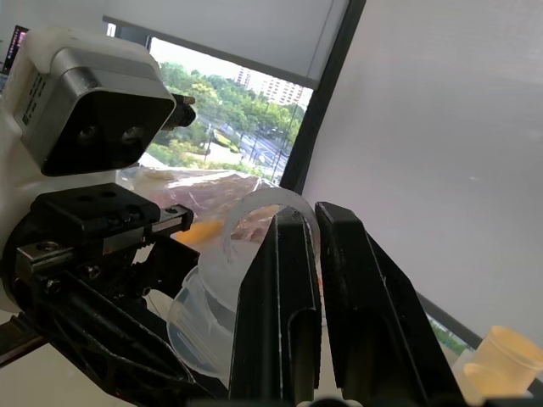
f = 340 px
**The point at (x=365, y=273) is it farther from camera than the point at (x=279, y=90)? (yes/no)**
no

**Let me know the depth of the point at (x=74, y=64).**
around 9.4 centimetres

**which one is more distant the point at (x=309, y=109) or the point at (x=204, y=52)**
the point at (x=204, y=52)

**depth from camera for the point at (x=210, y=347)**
around 8.6 centimetres

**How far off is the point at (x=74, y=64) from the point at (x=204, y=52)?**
around 99.7 centimetres

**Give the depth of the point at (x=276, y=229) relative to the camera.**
around 7.9 centimetres

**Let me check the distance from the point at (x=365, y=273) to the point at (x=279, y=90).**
around 99.1 centimetres

